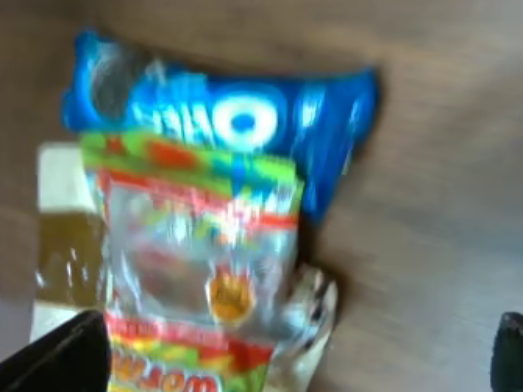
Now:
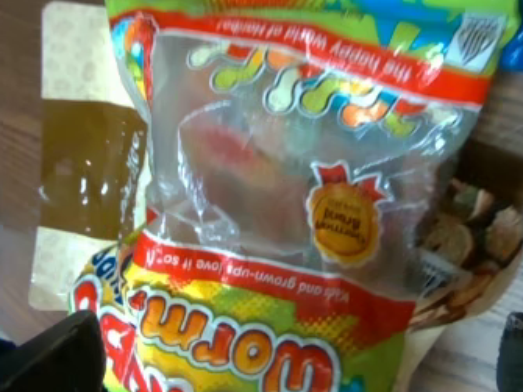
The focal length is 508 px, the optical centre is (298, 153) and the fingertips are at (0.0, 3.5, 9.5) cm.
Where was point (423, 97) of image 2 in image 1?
[260, 228]
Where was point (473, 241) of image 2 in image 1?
[315, 304]
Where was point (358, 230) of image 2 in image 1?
[239, 302]
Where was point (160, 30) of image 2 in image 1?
[114, 185]
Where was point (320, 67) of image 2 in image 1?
[201, 213]
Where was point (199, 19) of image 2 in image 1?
[137, 178]
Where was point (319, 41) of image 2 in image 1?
[200, 197]
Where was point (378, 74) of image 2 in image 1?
[233, 215]
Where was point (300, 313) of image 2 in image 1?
[201, 355]
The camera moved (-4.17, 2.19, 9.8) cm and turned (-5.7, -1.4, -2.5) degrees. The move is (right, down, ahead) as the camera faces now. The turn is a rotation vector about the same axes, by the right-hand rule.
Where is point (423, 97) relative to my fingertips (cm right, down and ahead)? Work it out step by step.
Same point in image 1: (260, 228)
Lens distortion: small
With the camera's turn undone = (260, 228) rotated by (5.7, 1.4, 2.5) degrees = (271, 175)
Shift in x = 271 - 423 = -152 px
Pixels from centre = 271 - 298 = -27 px
Depth = (focal length × move right - pixels from centre × move ahead) / shift = (508 × (-4.17) - (-27) × 9.8) / (-152) = (-2118.36 - (-264.6)) / (-152) = -1853.76 / (-152) = 12.2 cm
Right of the camera = (x - centre x) × depth / focal length = (423 - 298) × 12.2 / 508 = 3.0 cm
Down from the camera = (y - centre y) × depth / focal length = (97 - 153) × 12.2 / 508 = -1.3 cm
Offset = (right, down, depth) - fingertips = (3.0, -1.3, 12.2) - (0.0, 3.5, 9.5) = (3.0, -4.8, 2.7) cm
Would the fingertips close on that exact spot? no
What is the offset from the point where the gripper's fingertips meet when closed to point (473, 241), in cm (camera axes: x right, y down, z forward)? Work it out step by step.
Same point in image 1: (315, 304)
Lens distortion: small
With the camera's turn undone = (315, 304) rotated by (5.7, 1.4, 2.5) degrees = (322, 251)
Shift in x = 322 - 473 = -151 px
Pixels from centre = 322 - 298 = 24 px
Depth = (focal length × move right - pixels from centre × move ahead) / shift = (508 × (-4.17) - 24 × 9.8) / (-151) = (-2118.36 - 235.2) / (-151) = -2353.56 / (-151) = 15.6 cm
Right of the camera = (x - centre x) × depth / focal length = (473 - 298) × 15.6 / 508 = 5.4 cm
Down from the camera = (y - centre y) × depth / focal length = (241 - 153) × 15.6 / 508 = 2.7 cm
Offset = (right, down, depth) - fingertips = (5.4, 2.7, 15.6) - (0.0, 3.5, 9.5) = (5.4, -0.8, 6.1) cm
Would the fingertips close on that exact spot? no
